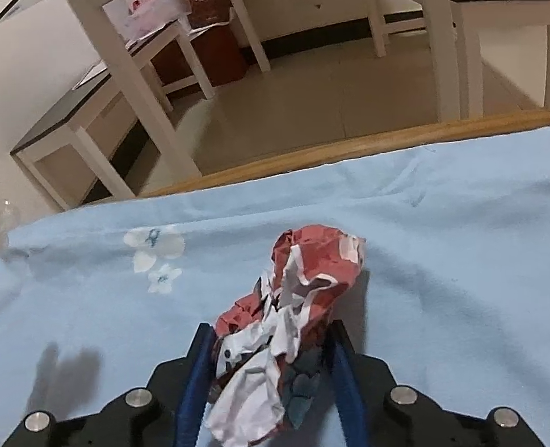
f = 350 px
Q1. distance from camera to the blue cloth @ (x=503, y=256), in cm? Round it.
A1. Roughly 12 centimeters.

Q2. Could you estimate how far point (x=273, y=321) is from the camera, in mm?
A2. Estimated at 106 millimeters.

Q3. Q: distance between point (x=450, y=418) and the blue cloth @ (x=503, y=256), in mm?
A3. About 82 millimeters, straight-line.

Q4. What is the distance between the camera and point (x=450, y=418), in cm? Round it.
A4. About 7 centimeters from the camera.

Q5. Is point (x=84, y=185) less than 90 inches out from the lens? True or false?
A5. true

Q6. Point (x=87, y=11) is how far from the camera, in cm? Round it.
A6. I'd say 50 centimeters.

